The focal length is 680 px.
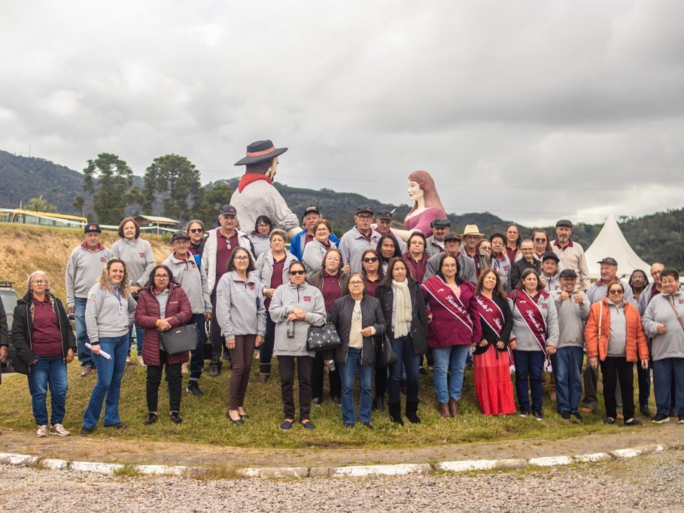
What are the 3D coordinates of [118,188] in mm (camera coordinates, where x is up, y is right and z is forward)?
(5988, -19655, 59190)

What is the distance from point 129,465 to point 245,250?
109 inches

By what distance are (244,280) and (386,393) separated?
2.38m

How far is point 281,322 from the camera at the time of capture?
7.52 meters

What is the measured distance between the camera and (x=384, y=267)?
846 centimetres

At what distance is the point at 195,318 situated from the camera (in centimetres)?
876

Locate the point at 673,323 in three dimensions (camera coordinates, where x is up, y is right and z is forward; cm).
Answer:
(-82, 406, 833)

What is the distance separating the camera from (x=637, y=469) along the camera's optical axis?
619cm

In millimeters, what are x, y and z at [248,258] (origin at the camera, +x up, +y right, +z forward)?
(-22, -1092, 7893)

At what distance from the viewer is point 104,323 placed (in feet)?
24.0

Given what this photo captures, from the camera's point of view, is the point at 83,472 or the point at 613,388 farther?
the point at 613,388

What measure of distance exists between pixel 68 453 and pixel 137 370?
3069 millimetres

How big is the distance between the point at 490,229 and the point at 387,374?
50005mm

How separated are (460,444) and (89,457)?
3.75 meters

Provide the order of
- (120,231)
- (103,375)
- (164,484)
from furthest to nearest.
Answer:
(120,231), (103,375), (164,484)

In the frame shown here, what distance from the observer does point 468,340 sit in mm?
7965

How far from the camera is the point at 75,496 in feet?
17.6

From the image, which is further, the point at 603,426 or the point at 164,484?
the point at 603,426

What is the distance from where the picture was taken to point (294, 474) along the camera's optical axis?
594 cm

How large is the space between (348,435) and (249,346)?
5.05 ft

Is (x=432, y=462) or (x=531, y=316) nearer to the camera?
(x=432, y=462)

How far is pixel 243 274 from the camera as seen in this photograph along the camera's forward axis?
7.85m

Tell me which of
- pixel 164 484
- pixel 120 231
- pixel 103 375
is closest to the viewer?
pixel 164 484
